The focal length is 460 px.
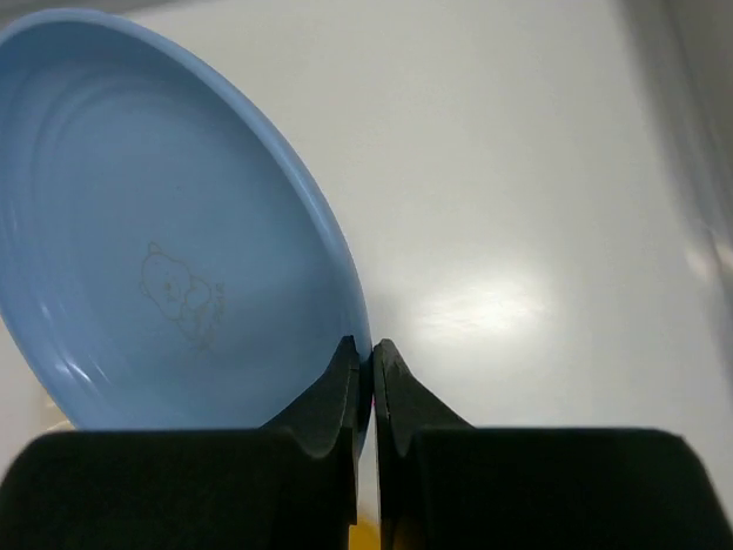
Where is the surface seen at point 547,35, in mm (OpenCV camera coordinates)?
(147, -193, 370)

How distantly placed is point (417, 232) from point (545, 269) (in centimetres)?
10.2

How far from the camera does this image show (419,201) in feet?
1.17

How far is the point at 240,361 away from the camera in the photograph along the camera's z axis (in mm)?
178

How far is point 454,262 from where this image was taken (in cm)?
35.1

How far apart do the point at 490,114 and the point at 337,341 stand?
273 mm

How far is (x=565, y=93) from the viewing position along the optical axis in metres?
0.36

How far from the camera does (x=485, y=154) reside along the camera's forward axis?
360 millimetres

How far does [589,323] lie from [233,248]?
285 mm

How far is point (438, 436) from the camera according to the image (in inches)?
1.44

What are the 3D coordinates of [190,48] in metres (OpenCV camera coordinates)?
(-0.141, -0.182, 0.373)

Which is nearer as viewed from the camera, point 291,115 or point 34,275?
point 34,275

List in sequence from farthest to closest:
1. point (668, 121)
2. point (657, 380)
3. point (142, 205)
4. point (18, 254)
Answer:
point (668, 121)
point (657, 380)
point (18, 254)
point (142, 205)

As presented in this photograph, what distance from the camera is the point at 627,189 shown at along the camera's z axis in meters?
0.36

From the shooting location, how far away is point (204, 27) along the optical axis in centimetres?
37.4

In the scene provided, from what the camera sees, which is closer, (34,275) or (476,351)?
(34,275)

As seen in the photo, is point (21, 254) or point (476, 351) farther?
point (476, 351)

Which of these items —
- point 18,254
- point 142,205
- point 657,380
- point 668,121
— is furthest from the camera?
point 668,121

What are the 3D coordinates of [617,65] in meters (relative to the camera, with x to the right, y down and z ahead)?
(0.205, -0.171, 0.371)

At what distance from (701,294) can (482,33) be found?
0.27 meters

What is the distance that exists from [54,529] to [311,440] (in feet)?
0.15

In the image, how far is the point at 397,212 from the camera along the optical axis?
1.169 ft

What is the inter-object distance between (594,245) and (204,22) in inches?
14.02
